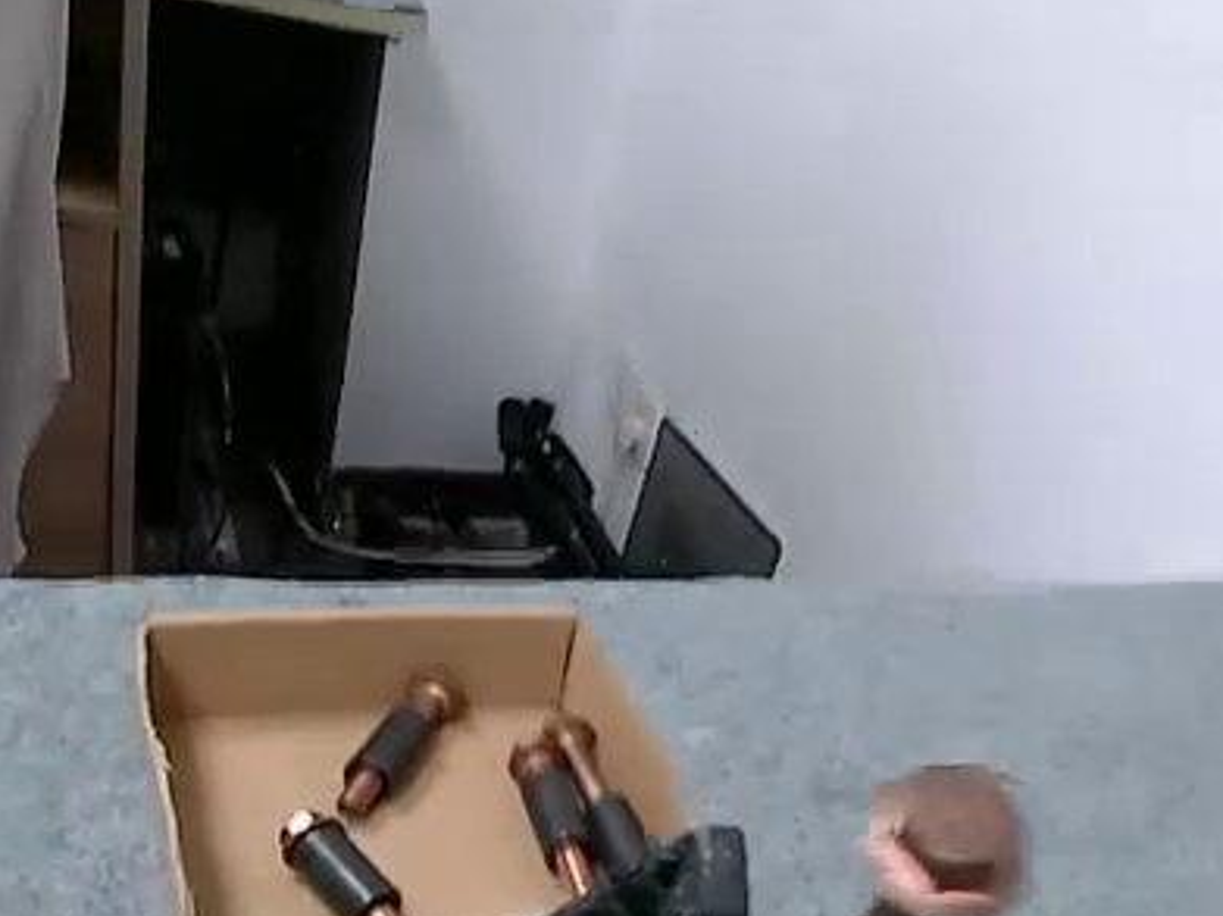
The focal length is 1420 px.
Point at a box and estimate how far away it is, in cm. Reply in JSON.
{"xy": [258, 698], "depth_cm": 50.5}
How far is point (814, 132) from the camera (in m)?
1.279
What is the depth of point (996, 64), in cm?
105.1
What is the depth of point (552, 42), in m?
1.572
